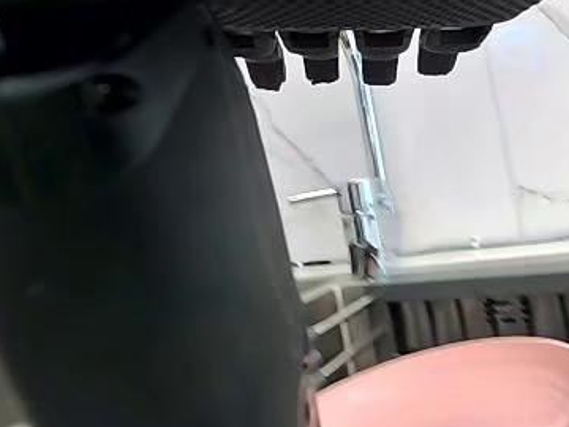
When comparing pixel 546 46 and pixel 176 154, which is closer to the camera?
pixel 176 154

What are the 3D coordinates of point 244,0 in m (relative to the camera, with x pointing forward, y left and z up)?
(0.066, 0.006, 0.030)

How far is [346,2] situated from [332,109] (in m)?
0.554

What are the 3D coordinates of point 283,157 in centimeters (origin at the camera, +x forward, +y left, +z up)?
(67.2, 0.1, 7.9)

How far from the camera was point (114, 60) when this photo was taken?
2.06 inches

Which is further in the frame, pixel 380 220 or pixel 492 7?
pixel 380 220

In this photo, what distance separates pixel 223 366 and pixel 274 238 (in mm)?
19

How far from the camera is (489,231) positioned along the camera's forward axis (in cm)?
51.0

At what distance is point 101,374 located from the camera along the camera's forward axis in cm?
6.2

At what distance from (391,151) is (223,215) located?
1.746 feet

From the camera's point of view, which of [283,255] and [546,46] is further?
[546,46]

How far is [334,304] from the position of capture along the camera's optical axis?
43.0 cm

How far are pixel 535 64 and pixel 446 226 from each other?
0.677ft

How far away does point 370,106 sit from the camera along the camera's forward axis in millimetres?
571

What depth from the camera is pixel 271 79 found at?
134 millimetres

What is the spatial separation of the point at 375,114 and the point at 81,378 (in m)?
0.550

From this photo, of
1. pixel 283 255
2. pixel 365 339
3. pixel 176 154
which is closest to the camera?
pixel 176 154

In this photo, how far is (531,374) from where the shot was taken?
259 millimetres

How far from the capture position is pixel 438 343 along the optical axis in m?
0.392

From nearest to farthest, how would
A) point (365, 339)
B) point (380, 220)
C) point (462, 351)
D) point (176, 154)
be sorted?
point (176, 154) < point (462, 351) < point (365, 339) < point (380, 220)

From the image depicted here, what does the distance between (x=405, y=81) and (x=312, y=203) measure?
209mm

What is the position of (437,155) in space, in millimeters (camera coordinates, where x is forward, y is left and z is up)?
(536, -178, 66)

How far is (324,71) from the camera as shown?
0.129 m
